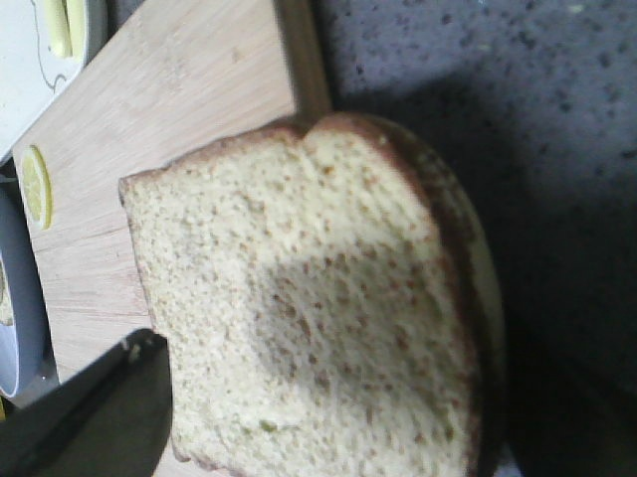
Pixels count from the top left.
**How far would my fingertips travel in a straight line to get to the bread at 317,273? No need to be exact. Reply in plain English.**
The bread at 317,273 sits 2 cm from the gripper's fingertips.

